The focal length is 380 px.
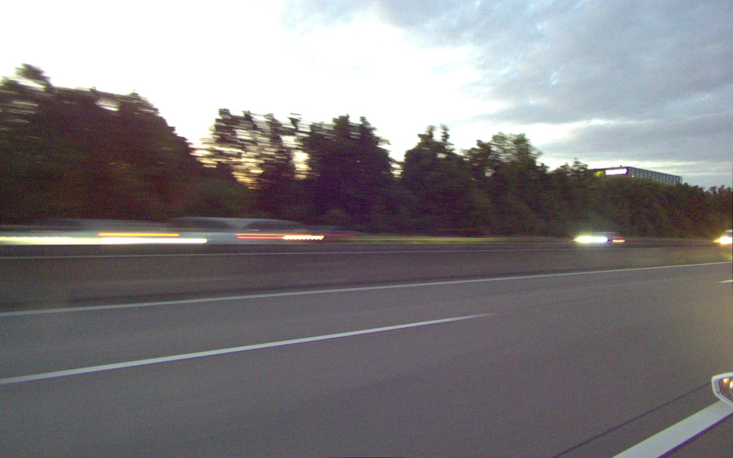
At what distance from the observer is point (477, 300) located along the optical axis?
8.07 metres

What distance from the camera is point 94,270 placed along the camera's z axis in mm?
7327

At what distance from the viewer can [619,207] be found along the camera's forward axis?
2815 inches

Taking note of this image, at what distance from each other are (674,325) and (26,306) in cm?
1104

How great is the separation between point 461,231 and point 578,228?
27498 mm

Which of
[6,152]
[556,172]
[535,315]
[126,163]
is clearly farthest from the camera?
[556,172]

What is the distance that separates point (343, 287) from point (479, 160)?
49524mm

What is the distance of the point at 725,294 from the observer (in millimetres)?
9463

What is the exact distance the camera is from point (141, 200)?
3049 cm

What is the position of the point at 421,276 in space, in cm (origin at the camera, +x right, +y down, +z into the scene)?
(155, 127, 1117)

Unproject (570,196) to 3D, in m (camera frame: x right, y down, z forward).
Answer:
(34.88, -5.84, 65.00)

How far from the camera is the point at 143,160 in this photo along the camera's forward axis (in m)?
31.0

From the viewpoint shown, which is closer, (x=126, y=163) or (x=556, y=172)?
(x=126, y=163)

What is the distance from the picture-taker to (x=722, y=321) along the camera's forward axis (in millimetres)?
6523

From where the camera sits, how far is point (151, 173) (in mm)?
30097

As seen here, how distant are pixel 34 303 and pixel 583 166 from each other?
254 ft

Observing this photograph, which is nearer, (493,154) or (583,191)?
(493,154)

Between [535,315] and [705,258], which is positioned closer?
[535,315]

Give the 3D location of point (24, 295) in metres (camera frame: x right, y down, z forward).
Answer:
(-6.15, 1.10, 6.71)

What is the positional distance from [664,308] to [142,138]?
110 ft

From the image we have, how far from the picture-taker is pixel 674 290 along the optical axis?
32.9ft

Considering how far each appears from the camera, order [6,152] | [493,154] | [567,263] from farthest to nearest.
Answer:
1. [493,154]
2. [6,152]
3. [567,263]

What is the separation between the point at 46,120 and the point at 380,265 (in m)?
29.2
